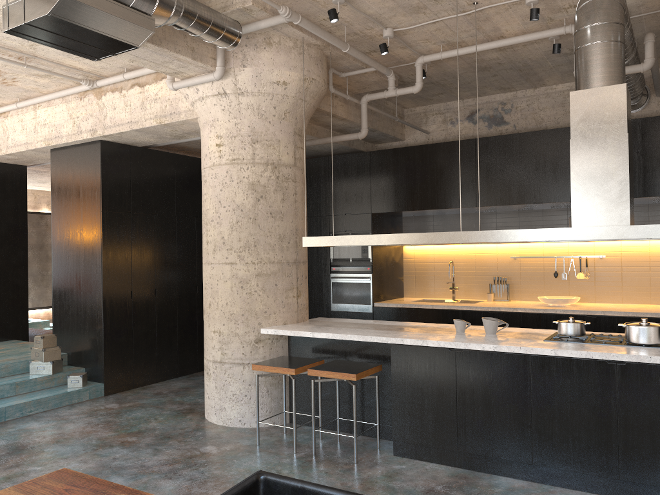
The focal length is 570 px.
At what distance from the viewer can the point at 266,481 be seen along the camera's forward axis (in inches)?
91.6

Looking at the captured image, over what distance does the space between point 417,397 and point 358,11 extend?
3.33 meters

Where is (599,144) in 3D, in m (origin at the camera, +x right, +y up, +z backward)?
(1.91, 0.73, -4.05)

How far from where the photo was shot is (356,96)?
290 inches

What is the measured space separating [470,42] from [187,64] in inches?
114

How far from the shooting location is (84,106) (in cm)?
668

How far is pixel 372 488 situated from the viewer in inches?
156

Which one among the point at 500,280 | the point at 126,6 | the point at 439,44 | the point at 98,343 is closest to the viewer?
the point at 126,6

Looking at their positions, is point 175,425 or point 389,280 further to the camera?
point 389,280

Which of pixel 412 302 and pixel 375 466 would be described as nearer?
pixel 375 466

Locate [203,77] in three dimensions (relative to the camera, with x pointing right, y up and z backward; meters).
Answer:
(-1.15, 1.54, -5.18)

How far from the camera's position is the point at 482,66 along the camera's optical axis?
6.71 m

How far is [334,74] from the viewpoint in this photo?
6.47 metres

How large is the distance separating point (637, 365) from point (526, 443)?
93 cm

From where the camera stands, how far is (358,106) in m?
7.42

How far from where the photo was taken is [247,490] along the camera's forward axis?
2276mm

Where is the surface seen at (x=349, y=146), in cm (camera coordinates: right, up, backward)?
(27, 145, -822)

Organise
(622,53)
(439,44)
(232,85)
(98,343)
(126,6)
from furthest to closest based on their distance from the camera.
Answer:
(98,343), (439,44), (232,85), (622,53), (126,6)

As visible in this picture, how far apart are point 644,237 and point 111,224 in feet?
18.4

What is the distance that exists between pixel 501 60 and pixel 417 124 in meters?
2.16

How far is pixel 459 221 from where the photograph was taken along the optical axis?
8.18 metres

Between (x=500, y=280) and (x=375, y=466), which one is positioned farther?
(x=500, y=280)

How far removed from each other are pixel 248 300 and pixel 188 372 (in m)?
2.95
